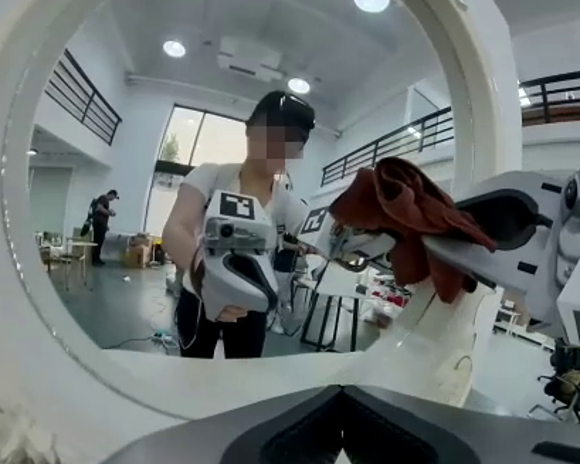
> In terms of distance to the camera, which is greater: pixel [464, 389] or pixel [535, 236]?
Pixel [464, 389].
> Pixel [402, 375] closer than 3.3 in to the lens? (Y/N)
N.
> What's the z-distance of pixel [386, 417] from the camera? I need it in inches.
2.1 in.
